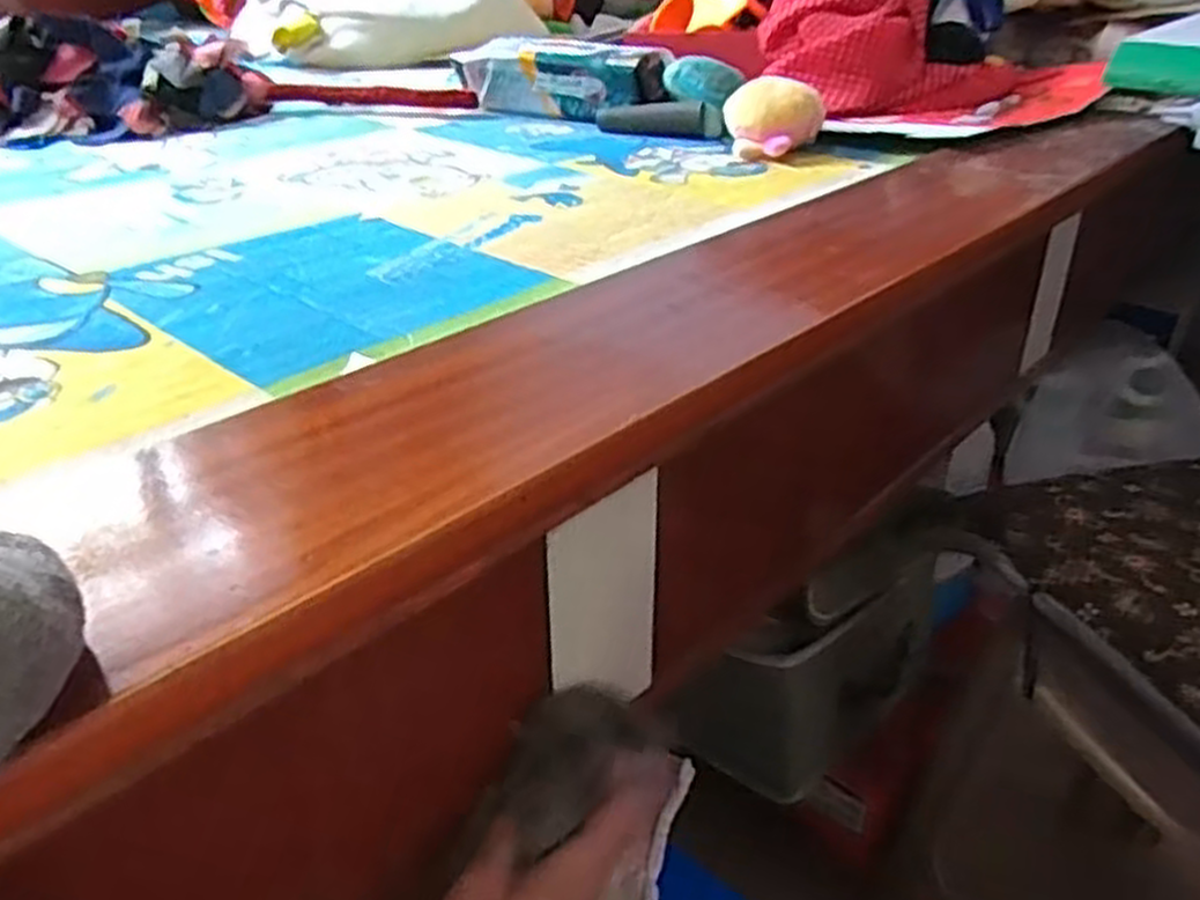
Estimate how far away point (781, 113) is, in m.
0.862
